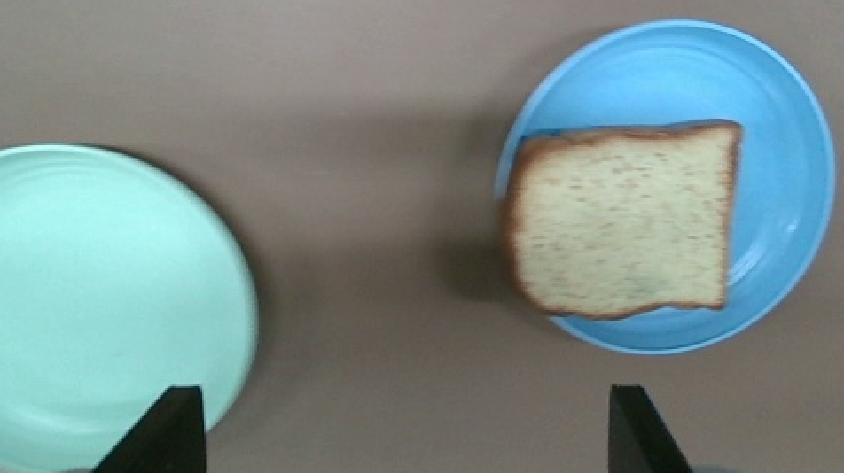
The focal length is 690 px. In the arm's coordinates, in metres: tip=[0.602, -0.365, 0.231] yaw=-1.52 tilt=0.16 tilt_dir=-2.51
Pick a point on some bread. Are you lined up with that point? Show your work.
Bread: pixel (625, 218)
Spot straight below the gripper: (397, 155)
Offset right in the picture ≈ 0.126 m
Offset up in the picture ≈ -0.033 m
Picture right, in the arm's axes = (cos(yaw), sin(yaw)) = (cos(-1.52), sin(-1.52)) = (0.051, -0.999)
Picture up, in the arm's axes = (-sin(yaw), cos(yaw)) = (0.999, 0.051)
Move = offset right · picture right + offset up · picture up = 0.126 · (0.051, -0.999) + (-0.033) · (0.999, 0.051) = (-0.027, -0.128) m
Goal = tip + move = (0.602, -0.365) + (-0.027, -0.128) = (0.575, -0.493) m
Distance to move = √((-0.027)² + (-0.128)²) = 0.131 m
Lined up (within 0.02 m)? 0.131 ≥ 0.02, so no
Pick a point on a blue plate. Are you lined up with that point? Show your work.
Blue plate: pixel (775, 153)
Spot straight below the gripper: (397, 155)
Offset right in the picture ≈ 0.228 m
Offset up in the picture ≈ -0.005 m
Picture right, in the arm's axes = (cos(yaw), sin(yaw)) = (cos(-1.52), sin(-1.52)) = (0.051, -0.999)
Picture up, in the arm's axes = (-sin(yaw), cos(yaw)) = (0.999, 0.051)
Move = offset right · picture right + offset up · picture up = 0.228 · (0.051, -0.999) + (-0.005) · (0.999, 0.051) = (0.007, -0.228) m
Goal = tip + move = (0.602, -0.365) + (0.007, -0.228) = (0.609, -0.593) m
Distance to move = √(0.007² + (-0.228)²) = 0.228 m
Lined up (within 0.02 m)? 0.228 ≥ 0.02, so no
